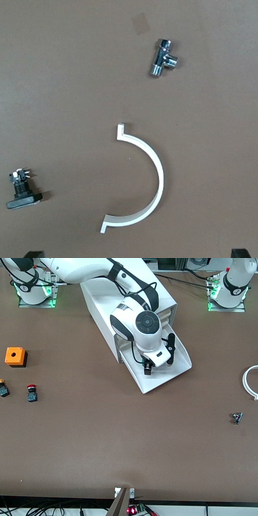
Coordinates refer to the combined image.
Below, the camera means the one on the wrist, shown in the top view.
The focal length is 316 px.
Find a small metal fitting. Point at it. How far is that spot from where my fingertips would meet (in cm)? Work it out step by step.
Where the fingertips would meet: at (140, 257), depth: about 16.4 cm
Small metal fitting: at (163, 57), depth: about 50.6 cm
Ahead = object depth - fingertip depth = 50.6 - 16.4 = 34.2 cm
Right of the fingertips: about 1.6 cm
Down from the fingertips: about -19.1 cm
Total distance = sqrt(ahead^2 + right^2 + down^2) = sqrt(34.2^2 + 1.6^2 + (-19.1)^2) = 39.2 cm
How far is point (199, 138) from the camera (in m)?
0.538
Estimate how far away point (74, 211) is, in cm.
56.3
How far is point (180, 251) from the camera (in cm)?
57.3
